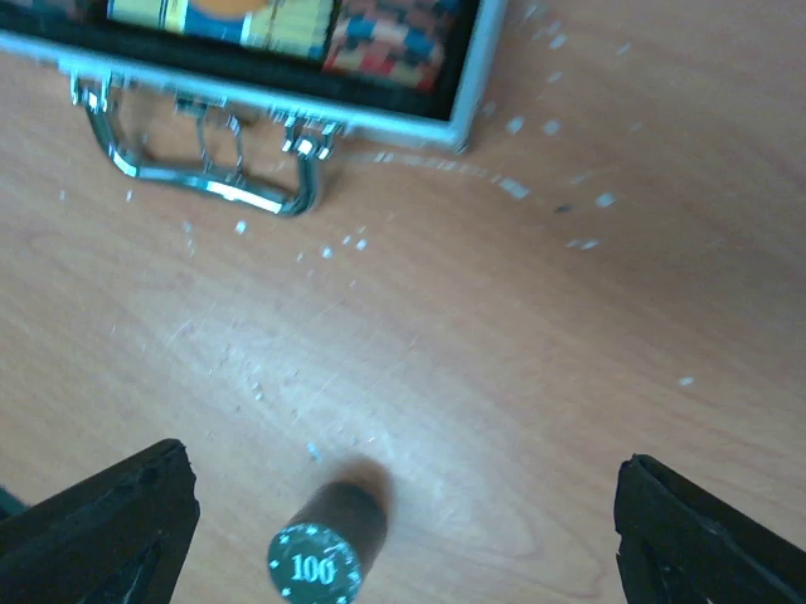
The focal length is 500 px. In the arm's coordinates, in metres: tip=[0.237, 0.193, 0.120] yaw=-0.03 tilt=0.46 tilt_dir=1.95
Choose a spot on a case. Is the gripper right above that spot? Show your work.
Case: at (107, 57)
Going straight down, the gripper lands at: (463, 360)
Error right in the picture ≈ -0.132 m
Error up in the picture ≈ 0.120 m
Picture right, in the arm's axes = (cos(yaw), sin(yaw)) = (cos(-0.03), sin(-0.03)) = (1.000, -0.030)
Picture up, in the arm's axes = (-sin(yaw), cos(yaw)) = (0.030, 1.000)
Move = error right × picture right + error up × picture up = -0.132 × (1.000, -0.030) + 0.120 × (0.030, 1.000) = (-0.128, 0.124) m
Goal = tip + move = (0.237, 0.193) + (-0.128, 0.124) = (0.109, 0.317) m
Length of the move = √((-0.128)² + 0.124²) = 0.178 m
Lined up (within 0.02 m)? 0.178 ≥ 0.02, so no
